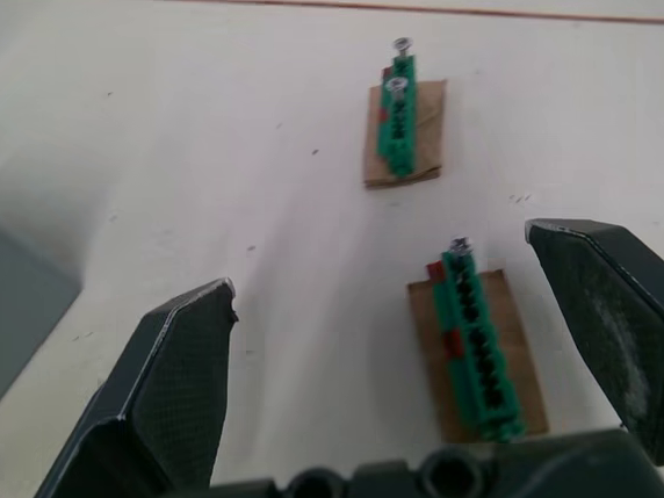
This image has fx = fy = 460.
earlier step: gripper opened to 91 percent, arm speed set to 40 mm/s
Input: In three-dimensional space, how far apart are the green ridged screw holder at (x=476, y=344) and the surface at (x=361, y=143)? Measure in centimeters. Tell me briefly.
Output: Just about 7.8 cm.
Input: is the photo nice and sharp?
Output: no, it's a bit blurry
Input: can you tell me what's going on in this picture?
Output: a dark gripper is open over a white surface where green ridged plastic strips with screws in them sit on bits of brown cardboard.
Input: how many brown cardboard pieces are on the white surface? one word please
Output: two
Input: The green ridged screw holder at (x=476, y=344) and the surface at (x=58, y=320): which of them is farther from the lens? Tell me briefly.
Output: That would be the surface at (x=58, y=320).
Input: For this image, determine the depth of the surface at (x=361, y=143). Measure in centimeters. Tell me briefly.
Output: 14.7 cm or so.
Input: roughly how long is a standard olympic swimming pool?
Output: 50 metres
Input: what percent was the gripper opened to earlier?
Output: 91 percent
